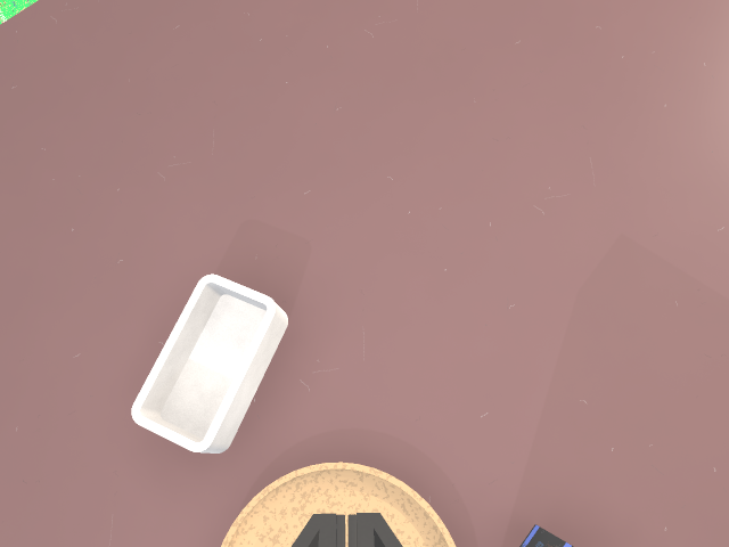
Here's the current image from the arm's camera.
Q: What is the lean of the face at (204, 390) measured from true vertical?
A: 90 deg.
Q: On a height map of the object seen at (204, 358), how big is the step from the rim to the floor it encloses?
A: 25 millimetres.
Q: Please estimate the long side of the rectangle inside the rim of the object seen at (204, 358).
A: 85 millimetres.
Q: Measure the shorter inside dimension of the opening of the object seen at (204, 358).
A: 42 millimetres.
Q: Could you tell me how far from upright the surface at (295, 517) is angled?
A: 90 deg.
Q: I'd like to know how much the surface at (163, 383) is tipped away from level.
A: 90 deg.
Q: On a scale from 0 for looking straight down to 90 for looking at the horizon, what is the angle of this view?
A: 20 deg.
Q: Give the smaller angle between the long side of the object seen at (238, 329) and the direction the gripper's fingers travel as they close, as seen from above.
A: 65 deg.
